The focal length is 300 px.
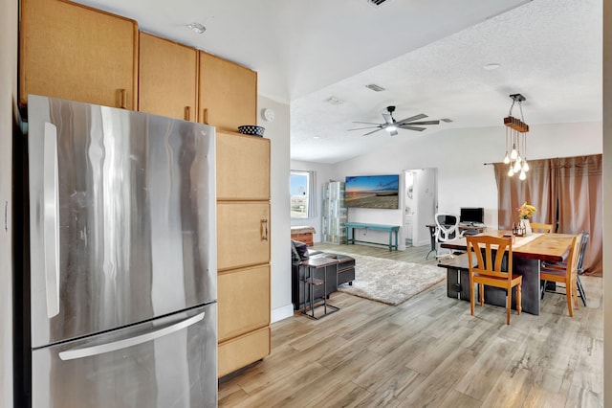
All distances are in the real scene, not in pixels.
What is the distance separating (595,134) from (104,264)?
23.6 feet

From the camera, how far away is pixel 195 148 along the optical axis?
1754 mm

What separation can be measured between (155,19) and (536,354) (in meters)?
3.95

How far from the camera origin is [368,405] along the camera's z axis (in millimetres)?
2055

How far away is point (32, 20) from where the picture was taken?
148 cm

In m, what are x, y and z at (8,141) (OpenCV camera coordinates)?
(-1.04, -0.22, 1.06)

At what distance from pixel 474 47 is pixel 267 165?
245 cm

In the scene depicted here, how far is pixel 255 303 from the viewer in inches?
94.2

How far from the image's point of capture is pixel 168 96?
2.02 m

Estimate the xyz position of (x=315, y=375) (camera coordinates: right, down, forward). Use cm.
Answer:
(7, 135, 238)

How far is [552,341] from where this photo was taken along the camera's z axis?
9.64ft

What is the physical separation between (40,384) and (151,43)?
1906 mm

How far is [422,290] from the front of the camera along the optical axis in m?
4.53

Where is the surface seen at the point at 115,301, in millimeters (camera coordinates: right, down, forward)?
(-896, 456, 1427)

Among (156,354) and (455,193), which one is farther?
(455,193)

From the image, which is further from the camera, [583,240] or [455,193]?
[455,193]

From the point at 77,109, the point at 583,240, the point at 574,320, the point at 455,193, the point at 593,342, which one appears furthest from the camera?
the point at 455,193

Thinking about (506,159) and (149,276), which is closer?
(149,276)

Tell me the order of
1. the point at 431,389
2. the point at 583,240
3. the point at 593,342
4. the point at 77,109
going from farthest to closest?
the point at 583,240, the point at 593,342, the point at 431,389, the point at 77,109

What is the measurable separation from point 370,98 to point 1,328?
4739 millimetres

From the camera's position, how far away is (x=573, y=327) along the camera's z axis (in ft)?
10.6

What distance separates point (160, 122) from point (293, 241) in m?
2.71

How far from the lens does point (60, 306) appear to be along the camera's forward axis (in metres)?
1.29
